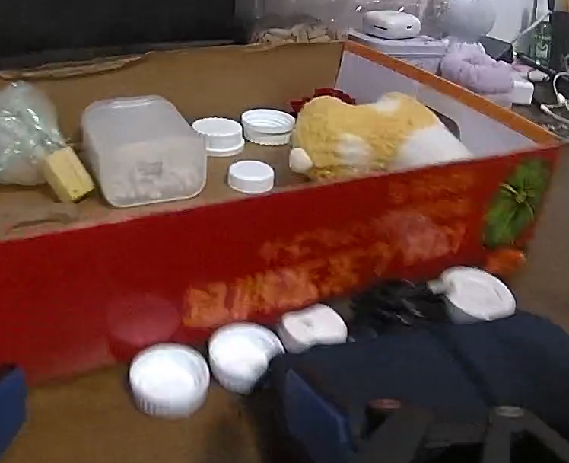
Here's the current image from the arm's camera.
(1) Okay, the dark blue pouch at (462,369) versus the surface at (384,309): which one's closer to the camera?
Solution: The dark blue pouch at (462,369)
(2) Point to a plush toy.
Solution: (378,140)
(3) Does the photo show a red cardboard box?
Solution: Yes
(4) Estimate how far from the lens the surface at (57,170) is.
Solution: 310 millimeters
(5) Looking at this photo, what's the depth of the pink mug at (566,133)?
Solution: Pink mug not found
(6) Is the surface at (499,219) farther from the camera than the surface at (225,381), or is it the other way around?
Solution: The surface at (499,219)
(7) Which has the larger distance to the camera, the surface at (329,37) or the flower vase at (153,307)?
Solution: Flower vase not found
